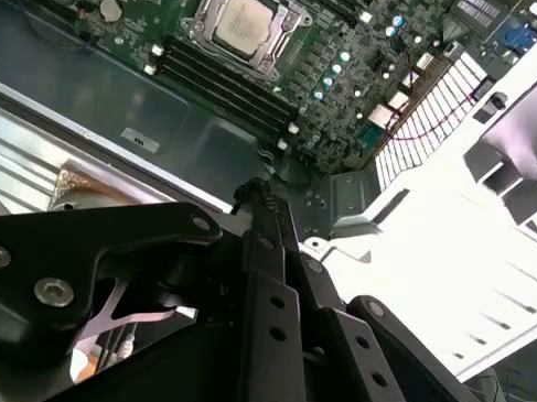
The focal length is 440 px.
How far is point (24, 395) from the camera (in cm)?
6.9
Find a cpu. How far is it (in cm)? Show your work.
Location: (245, 23)
Opposite edges: (228, 47), (258, 1)
Apparent span = √((258 − 228)² + (47 − 1)²) = 55 px
Actual span ≈ 4.8 cm
Depth = focal length × actual span / apparent span = 440 × 4.8 / 55 = 38.4 cm
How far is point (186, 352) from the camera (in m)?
0.081
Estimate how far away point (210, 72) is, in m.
0.430
